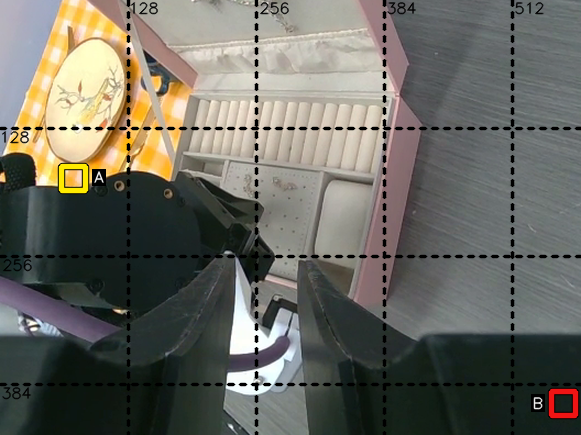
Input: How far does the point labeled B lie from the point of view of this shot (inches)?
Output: 1.3 inches
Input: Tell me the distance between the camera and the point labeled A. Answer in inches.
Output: 26.3 inches
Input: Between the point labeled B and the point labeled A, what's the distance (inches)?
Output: 29.0 inches
